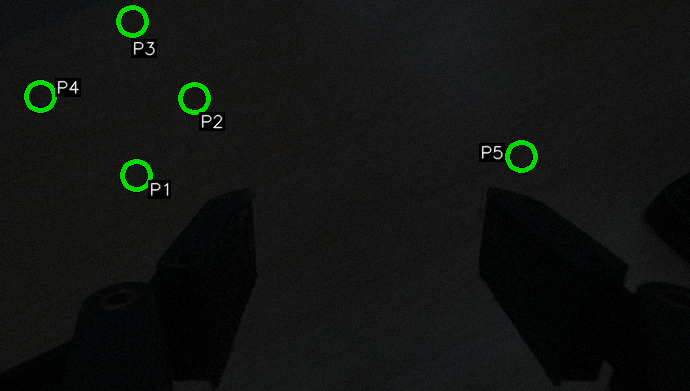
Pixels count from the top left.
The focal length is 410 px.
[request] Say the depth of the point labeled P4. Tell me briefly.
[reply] The point labeled P4 sits about 33.6 centimetres away.
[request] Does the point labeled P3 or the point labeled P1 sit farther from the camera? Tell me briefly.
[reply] Looks like the point labeled P3.
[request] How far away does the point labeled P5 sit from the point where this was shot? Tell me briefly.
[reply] Roughly 20.8 centimetres from the viewpoint.
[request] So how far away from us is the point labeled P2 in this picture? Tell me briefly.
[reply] Depth: 29.1 centimetres.
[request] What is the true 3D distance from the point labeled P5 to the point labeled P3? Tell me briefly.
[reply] Somewhere around 38.3 centimetres.
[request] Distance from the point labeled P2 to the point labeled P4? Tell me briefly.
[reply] ~16.0 centimetres
